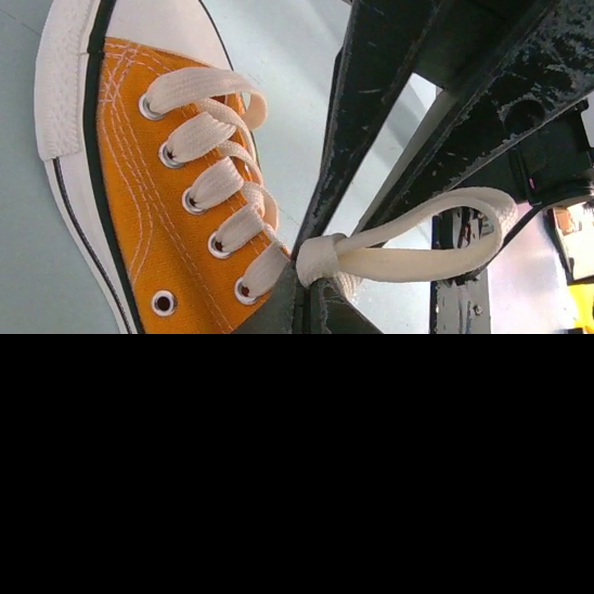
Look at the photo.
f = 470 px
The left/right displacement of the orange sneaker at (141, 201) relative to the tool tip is 5 centimeters left.
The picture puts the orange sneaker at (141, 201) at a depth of 15 centimeters.
